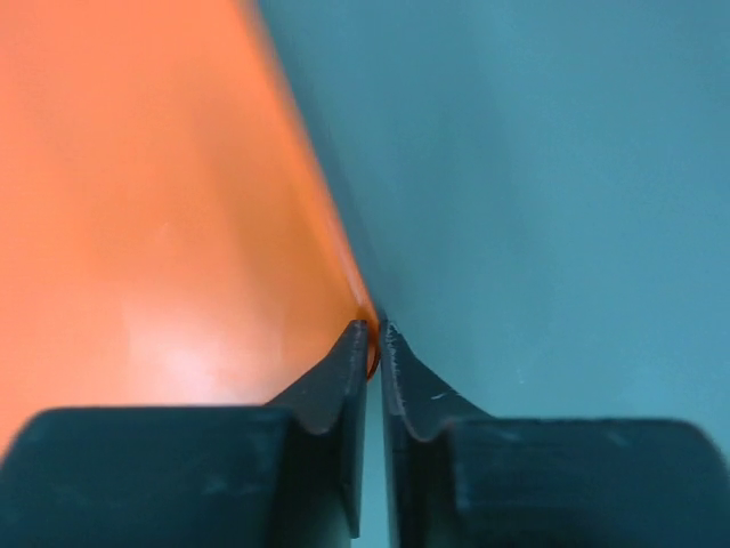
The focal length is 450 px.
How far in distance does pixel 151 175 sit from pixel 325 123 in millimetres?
55

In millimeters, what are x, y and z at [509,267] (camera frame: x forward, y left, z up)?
(146, -45, 2)

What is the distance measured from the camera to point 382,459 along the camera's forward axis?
158 mm

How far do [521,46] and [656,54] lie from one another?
4.2 cm

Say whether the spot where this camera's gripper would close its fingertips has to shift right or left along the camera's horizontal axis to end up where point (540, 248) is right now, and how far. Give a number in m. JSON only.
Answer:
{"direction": "right", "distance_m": 0.054}

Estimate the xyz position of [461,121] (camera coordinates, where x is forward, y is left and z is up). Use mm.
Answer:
(138, -28, 48)

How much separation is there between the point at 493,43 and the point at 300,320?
0.339ft

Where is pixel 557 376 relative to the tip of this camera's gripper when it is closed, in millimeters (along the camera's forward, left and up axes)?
(4, -63, -16)

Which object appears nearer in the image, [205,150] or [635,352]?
[205,150]

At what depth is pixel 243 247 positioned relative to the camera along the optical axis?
137 mm

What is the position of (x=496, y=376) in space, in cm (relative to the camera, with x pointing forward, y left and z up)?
(15.3, -4.3, -3.5)

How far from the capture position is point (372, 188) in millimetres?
142

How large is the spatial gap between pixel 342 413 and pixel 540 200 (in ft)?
0.333

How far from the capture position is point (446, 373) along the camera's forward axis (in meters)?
0.152

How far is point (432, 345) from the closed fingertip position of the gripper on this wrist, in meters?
0.021

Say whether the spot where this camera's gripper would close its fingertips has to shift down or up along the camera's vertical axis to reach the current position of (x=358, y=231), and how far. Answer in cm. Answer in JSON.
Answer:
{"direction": "up", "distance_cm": 3.3}

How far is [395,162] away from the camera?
5.52 inches

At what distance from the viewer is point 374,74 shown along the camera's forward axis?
0.136m

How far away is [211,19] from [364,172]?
61mm

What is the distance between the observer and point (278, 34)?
133 mm

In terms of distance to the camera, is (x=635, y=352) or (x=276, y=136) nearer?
(x=276, y=136)

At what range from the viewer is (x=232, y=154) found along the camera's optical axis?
0.131 meters

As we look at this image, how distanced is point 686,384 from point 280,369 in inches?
5.51

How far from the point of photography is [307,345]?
0.143 metres
